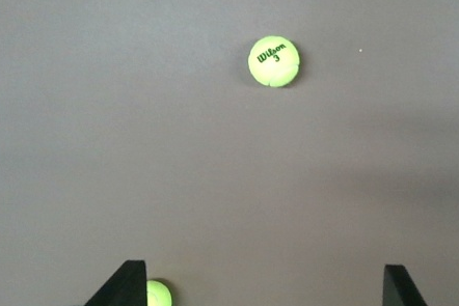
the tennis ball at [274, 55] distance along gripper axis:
37.0 cm.
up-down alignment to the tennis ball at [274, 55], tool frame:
Up by 13.3 cm.
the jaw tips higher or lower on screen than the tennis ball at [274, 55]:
Lower.
